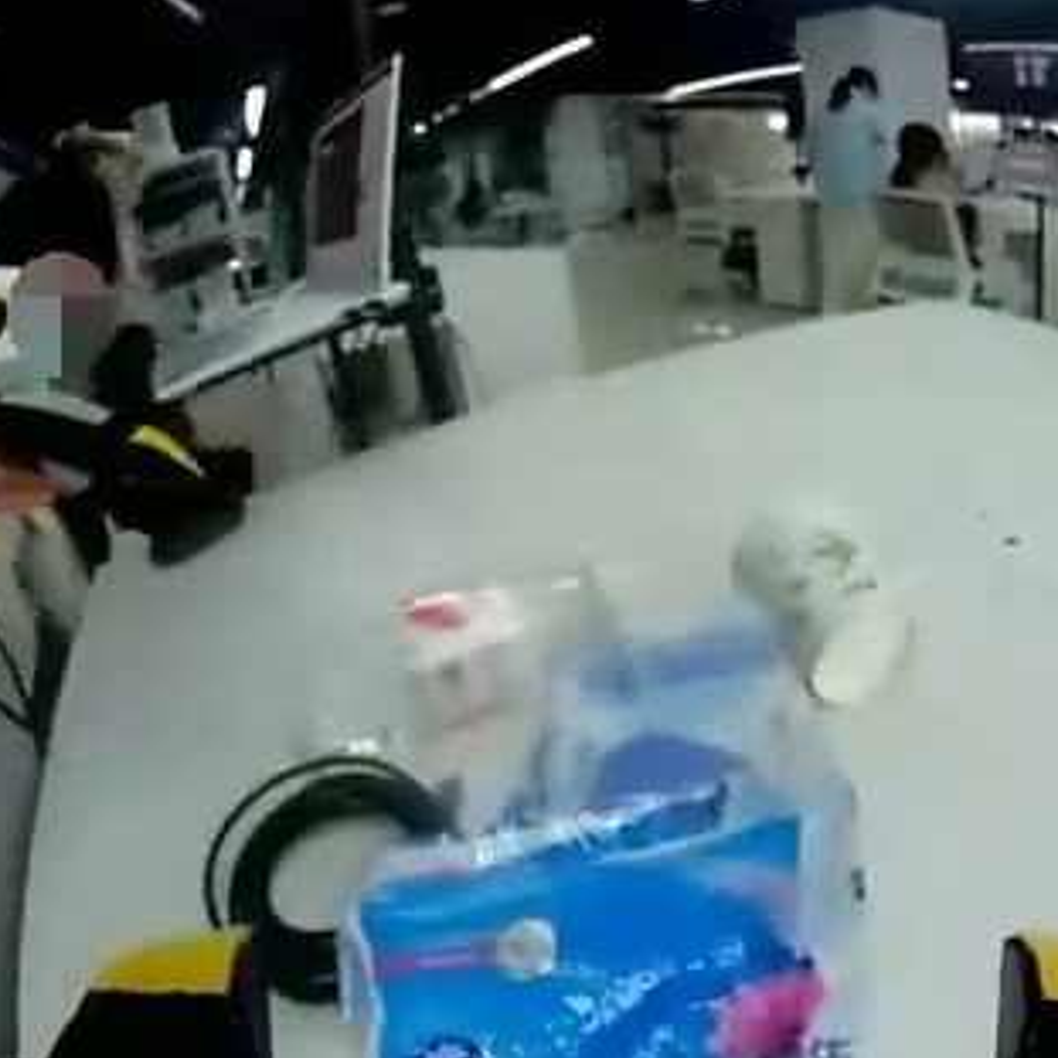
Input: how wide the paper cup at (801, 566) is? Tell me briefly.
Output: About 0.05 meters, judging by the image.
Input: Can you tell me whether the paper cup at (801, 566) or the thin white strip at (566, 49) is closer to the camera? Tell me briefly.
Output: It looks like the paper cup is nearer.
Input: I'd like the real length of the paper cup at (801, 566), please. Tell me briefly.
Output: Estimated 0.09 meters.
